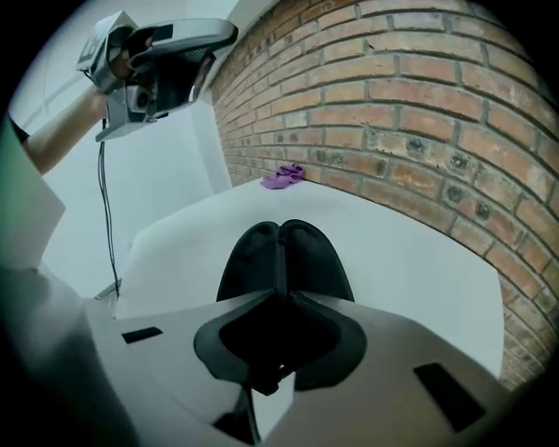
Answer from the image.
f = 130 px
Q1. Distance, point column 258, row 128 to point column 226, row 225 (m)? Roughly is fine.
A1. 0.53 m

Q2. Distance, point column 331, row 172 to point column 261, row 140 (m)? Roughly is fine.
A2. 0.41 m

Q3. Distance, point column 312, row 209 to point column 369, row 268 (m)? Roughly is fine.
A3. 0.19 m

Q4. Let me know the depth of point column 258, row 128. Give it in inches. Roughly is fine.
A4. 22 in

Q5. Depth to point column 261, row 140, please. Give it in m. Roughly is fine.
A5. 0.57 m

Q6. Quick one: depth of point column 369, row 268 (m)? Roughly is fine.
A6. 0.18 m

